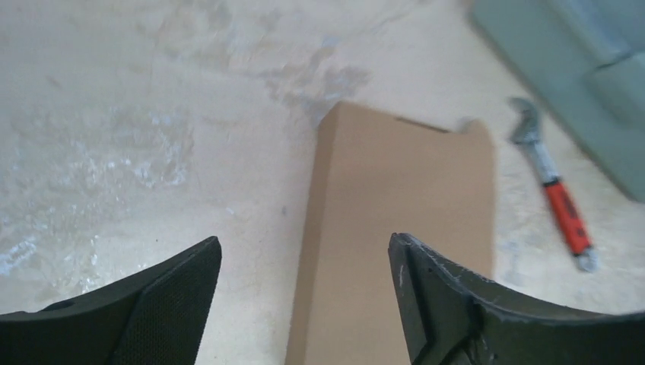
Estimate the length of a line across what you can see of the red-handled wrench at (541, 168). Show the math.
True size ≈ 25.1 cm
Endpoints: (513, 98), (583, 269)
Apparent size = sqrt((583 - 513)^2 + (269 - 98)^2) = 185 px
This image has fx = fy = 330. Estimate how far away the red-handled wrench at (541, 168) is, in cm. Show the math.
Distance = focal length * true size / apparent size = 330 * 25.1 / 185 = 44.8 cm
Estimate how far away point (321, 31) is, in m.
0.38
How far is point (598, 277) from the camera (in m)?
0.45
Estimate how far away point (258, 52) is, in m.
0.36
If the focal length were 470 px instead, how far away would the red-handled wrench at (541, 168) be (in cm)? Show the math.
Distance = focal length * true size / apparent size = 470 * 25.1 / 185 = 63.8 cm
